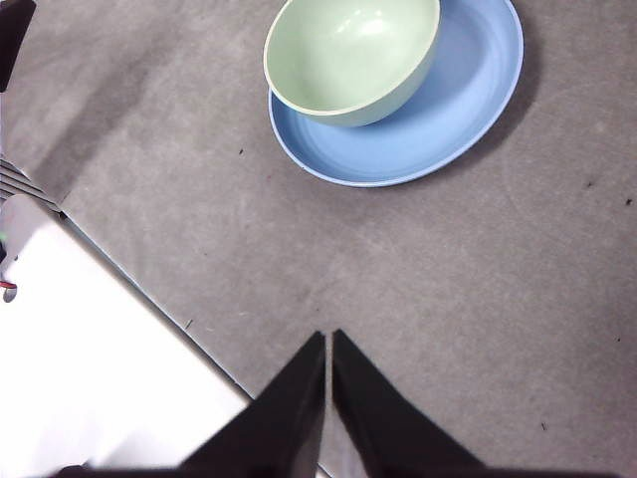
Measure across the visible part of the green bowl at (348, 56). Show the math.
Actual span ≈ 12.9 cm
Edge pixels: (264, 63), (429, 63)
Apparent span = 429 - 264 = 165 px
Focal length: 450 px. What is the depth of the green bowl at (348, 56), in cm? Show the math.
Depth = focal length * actual span / apparent span = 450 * 12.9 / 165 = 35.2 cm
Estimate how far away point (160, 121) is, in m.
0.458
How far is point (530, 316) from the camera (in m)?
0.284
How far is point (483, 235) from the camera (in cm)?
30.9
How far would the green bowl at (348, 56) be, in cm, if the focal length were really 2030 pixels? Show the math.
Depth = focal length * actual span / apparent span = 2030 * 12.9 / 165 = 158.7 cm
